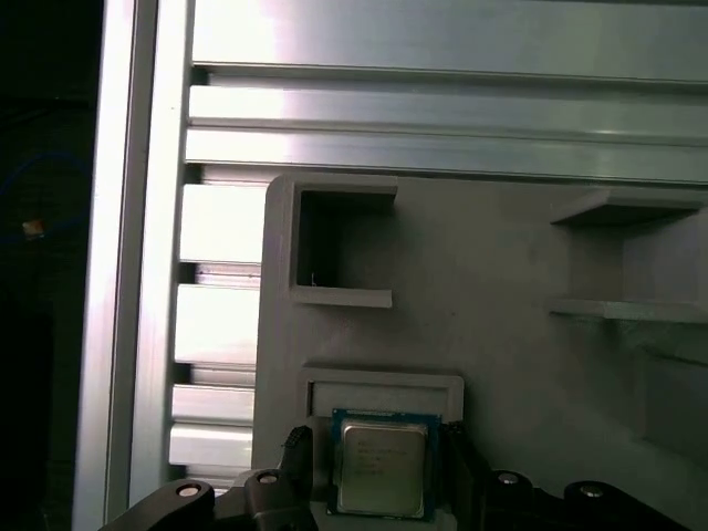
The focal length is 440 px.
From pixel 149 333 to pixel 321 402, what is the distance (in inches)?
2.96

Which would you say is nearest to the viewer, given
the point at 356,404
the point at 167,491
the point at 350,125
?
the point at 167,491

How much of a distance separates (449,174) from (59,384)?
1.168 meters

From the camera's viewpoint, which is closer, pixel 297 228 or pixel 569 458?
pixel 297 228

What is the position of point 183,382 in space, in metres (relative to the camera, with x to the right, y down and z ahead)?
(-0.069, 0.045, 0.175)

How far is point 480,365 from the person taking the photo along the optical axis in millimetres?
162

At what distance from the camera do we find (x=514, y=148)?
0.171 m

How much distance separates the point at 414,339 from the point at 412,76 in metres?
0.104

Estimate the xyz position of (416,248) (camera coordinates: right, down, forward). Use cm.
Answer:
(2.3, -0.8, 16.4)

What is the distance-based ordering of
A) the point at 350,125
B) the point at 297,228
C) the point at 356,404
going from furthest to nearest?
the point at 350,125, the point at 356,404, the point at 297,228

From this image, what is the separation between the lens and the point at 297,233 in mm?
127

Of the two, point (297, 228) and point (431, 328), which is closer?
point (297, 228)

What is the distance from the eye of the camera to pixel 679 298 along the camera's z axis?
13.0 cm

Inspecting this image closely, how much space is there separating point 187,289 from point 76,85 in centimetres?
116.9

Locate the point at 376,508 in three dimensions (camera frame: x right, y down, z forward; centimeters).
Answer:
(0.8, 8.1, 14.8)

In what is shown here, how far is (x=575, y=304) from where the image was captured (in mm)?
141

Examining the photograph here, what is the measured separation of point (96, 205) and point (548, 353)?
18.5 cm

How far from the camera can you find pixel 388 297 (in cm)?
12.7

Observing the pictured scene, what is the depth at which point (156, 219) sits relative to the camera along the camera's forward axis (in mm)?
174

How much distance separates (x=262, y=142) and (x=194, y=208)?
0.125 ft

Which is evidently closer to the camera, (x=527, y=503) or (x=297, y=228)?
(x=527, y=503)

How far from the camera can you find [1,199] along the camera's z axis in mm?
1047

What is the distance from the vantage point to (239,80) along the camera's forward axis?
7.02 inches
